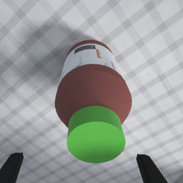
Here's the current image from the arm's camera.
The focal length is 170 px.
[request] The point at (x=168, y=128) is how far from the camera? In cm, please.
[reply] 23.5 centimetres
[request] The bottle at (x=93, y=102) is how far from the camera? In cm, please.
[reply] 9.5 centimetres
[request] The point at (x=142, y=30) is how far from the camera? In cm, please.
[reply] 17.0 centimetres
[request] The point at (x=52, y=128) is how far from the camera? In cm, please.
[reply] 22.9 centimetres
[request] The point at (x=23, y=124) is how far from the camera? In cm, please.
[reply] 22.4 centimetres
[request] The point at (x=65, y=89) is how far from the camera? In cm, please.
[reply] 10.6 centimetres
